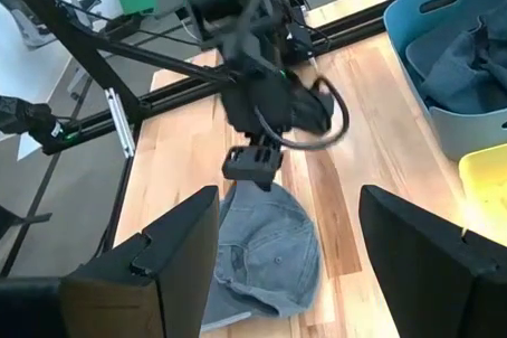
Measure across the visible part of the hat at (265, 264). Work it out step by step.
Physical size: about 17.2 cm
Edge pixels: (258, 315), (278, 185)
Apparent size = sqrt((278 - 258)^2 + (315 - 185)^2) = 132 px
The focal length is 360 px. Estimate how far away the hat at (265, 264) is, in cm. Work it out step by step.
Distance = focal length * physical size / apparent size = 360 * 17.2 / 132 = 46.9 cm
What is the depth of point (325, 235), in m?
0.498
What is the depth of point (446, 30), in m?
0.579
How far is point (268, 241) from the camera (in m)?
0.491
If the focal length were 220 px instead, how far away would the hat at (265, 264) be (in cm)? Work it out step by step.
Distance = focal length * physical size / apparent size = 220 * 17.2 / 132 = 28.7 cm
